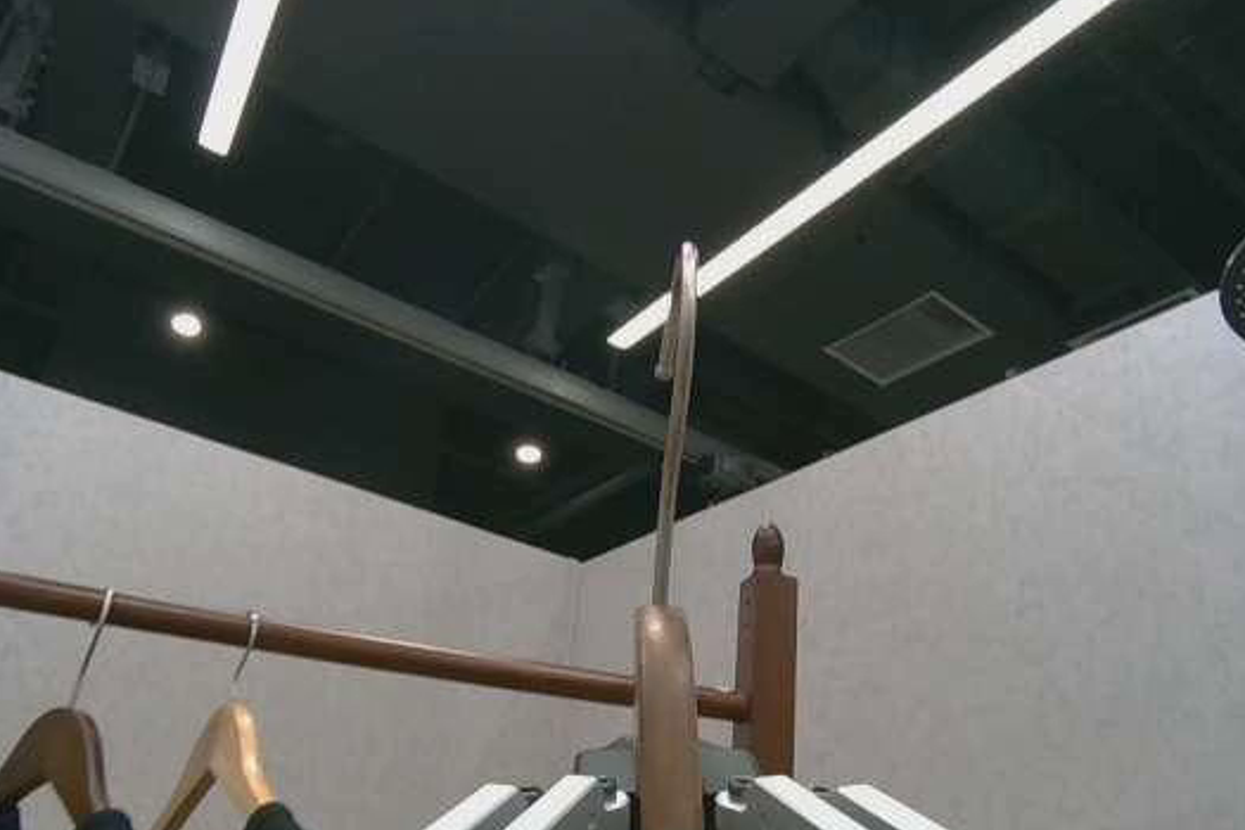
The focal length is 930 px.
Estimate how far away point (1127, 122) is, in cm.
345.9
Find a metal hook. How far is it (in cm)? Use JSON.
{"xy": [107, 613], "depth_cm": 59.7}
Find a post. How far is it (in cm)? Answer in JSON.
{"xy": [771, 594], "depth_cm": 73.5}
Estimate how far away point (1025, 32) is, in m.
2.605
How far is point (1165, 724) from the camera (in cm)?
124.8
